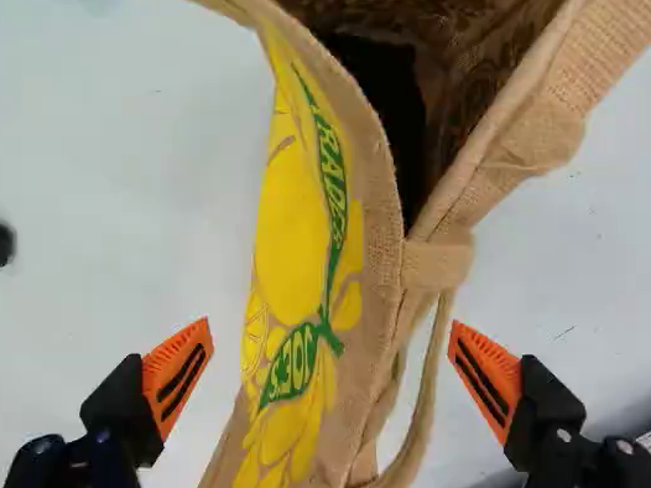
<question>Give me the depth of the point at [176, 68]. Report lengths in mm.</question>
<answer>Relative to the camera, the point at [176, 68] sits at a depth of 391 millimeters.</answer>
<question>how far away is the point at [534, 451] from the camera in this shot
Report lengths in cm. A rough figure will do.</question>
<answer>The point at [534, 451] appears at a camera distance of 10 centimeters.</answer>
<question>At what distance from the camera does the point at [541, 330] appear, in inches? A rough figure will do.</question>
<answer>Along the camera's viewing axis, the point at [541, 330] is 16 inches out.</answer>
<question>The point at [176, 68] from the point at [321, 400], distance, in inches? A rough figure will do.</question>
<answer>The straight-line distance between the point at [176, 68] and the point at [321, 400] is 17 inches.</answer>
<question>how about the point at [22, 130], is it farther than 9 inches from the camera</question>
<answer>yes</answer>
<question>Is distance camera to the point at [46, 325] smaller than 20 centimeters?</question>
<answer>no</answer>
